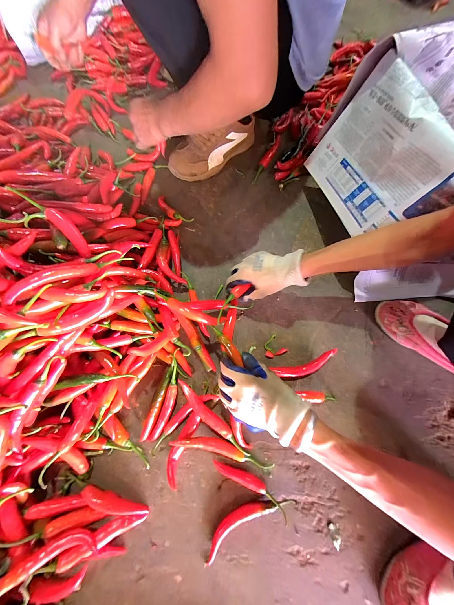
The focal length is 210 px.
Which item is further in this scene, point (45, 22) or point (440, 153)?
point (45, 22)

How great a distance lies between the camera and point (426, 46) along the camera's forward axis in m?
0.327

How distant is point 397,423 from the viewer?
38.9 cm

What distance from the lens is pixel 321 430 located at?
0.844 feet

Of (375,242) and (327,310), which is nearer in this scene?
(375,242)

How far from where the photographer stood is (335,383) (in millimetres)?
404

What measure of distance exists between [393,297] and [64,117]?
0.957 metres

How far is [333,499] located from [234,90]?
0.666 metres

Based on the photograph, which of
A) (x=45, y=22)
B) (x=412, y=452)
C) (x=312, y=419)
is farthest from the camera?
(x=45, y=22)

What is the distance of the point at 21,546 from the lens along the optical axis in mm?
287

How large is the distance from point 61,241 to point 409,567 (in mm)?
715

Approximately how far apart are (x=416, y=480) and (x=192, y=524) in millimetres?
332

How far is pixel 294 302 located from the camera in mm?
452

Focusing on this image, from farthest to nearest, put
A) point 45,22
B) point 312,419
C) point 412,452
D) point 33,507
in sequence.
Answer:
1. point 45,22
2. point 412,452
3. point 33,507
4. point 312,419

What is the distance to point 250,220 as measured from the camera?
512 mm

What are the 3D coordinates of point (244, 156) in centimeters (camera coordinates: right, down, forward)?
(4.8, -39.5, 55.8)

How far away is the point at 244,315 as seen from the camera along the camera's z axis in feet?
1.447

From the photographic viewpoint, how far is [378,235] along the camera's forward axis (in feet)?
1.029

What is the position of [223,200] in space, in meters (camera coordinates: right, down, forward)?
(-0.010, -0.259, 0.523)

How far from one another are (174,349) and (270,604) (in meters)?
0.412

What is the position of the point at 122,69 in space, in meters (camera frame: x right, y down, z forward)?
(-0.306, -0.684, 0.606)

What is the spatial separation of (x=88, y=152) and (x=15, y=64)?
16.74 inches

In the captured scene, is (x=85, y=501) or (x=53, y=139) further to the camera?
(x=53, y=139)
